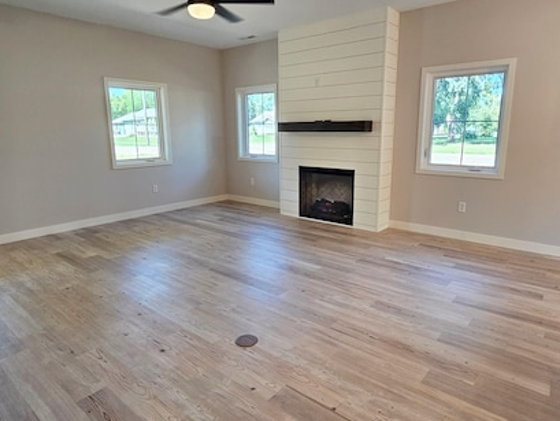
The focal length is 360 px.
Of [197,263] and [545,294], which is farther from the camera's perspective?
[197,263]

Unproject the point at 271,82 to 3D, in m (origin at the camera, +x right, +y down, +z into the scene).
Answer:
(-0.13, -2.14, 6.02)

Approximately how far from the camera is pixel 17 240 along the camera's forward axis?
15.1 ft

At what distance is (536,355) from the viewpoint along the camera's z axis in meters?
2.14

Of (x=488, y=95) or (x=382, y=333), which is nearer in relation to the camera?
(x=382, y=333)

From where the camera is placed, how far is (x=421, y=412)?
1741mm

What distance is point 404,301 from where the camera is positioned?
2.85 metres

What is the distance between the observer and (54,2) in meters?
4.16

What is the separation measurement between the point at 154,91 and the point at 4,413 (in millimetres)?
4992

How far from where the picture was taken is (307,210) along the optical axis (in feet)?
18.3

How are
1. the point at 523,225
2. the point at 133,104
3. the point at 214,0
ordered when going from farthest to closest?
the point at 133,104 > the point at 523,225 > the point at 214,0

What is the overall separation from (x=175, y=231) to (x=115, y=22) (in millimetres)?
2961

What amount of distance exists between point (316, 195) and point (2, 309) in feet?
13.0

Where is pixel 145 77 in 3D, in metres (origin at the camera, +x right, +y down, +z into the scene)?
(-2.07, -2.06, 5.61)

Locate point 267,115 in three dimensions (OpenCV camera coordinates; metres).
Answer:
(-0.21, -1.66, 6.31)

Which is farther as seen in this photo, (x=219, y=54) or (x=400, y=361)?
(x=219, y=54)

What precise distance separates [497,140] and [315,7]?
2637mm

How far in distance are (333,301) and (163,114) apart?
4.49 metres

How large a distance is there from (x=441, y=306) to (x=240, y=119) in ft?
16.5

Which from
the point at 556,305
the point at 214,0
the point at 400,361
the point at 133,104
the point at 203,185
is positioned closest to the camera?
the point at 400,361

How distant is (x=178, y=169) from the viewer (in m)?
6.30

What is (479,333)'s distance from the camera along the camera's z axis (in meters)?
2.37

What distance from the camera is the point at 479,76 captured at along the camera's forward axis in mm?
4041
